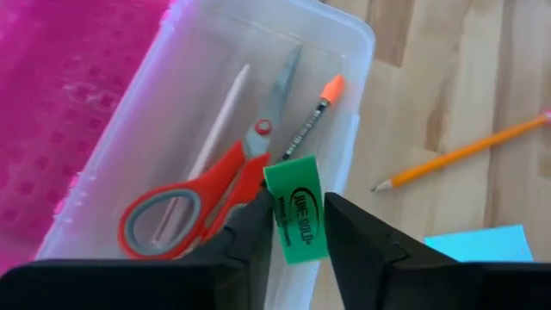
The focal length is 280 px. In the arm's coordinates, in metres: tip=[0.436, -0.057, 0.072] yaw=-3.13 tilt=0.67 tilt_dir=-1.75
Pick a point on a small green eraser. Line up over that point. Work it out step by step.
Small green eraser: at (291, 176)
Spot straight below the gripper: (303, 206)
Gap right in the picture ~ -0.007 m
Gap up in the picture ~ 0.010 m
Picture right, in the arm's axes = (cos(yaw), sin(yaw)) = (cos(-3.13), sin(-3.13)) = (-1.000, -0.012)
Picture up, in the arm's axes = (-sin(yaw), cos(yaw)) = (0.012, -1.000)
Move = gap right * picture right + gap up * picture up = -0.007 * (-1.000, -0.012) + 0.010 * (0.012, -1.000) = (0.007, -0.010) m
Goal = tip + move = (0.436, -0.057) + (0.007, -0.010) = (0.443, -0.067) m
Distance to move = sqrt(0.007**2 + (-0.010)**2) = 0.012 m
Already lined up (within 0.02 m)? 0.012 < 0.02, so yes
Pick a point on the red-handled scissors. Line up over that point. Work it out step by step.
Red-handled scissors: at (245, 158)
Spot straight below the gripper: (303, 206)
Gap right in the picture ~ -0.022 m
Gap up in the picture ~ 0.039 m
Picture right, in the arm's axes = (cos(yaw), sin(yaw)) = (cos(-3.13), sin(-3.13)) = (-1.000, -0.012)
Picture up, in the arm's axes = (-sin(yaw), cos(yaw)) = (0.012, -1.000)
Move = gap right * picture right + gap up * picture up = -0.022 * (-1.000, -0.012) + 0.039 * (0.012, -1.000) = (0.022, -0.039) m
Goal = tip + move = (0.436, -0.057) + (0.022, -0.039) = (0.458, -0.096) m
Distance to move = sqrt(0.022**2 + (-0.039)**2) = 0.045 m
Already lined up (within 0.02 m)? 0.045 >= 0.02, so no
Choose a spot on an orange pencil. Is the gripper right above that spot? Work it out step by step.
Orange pencil: at (448, 158)
Spot straight below the gripper: (303, 206)
Gap right in the picture ~ 0.132 m
Gap up in the picture ~ 0.047 m
Picture right, in the arm's axes = (cos(yaw), sin(yaw)) = (cos(-3.13), sin(-3.13)) = (-1.000, -0.012)
Picture up, in the arm's axes = (-sin(yaw), cos(yaw)) = (0.012, -1.000)
Move = gap right * picture right + gap up * picture up = 0.132 * (-1.000, -0.012) + 0.047 * (0.012, -1.000) = (-0.131, -0.049) m
Goal = tip + move = (0.436, -0.057) + (-0.131, -0.049) = (0.305, -0.106) m
Distance to move = sqrt((-0.131)**2 + (-0.049)**2) = 0.140 m
Lined up (within 0.02 m)? 0.140 >= 0.02, so no
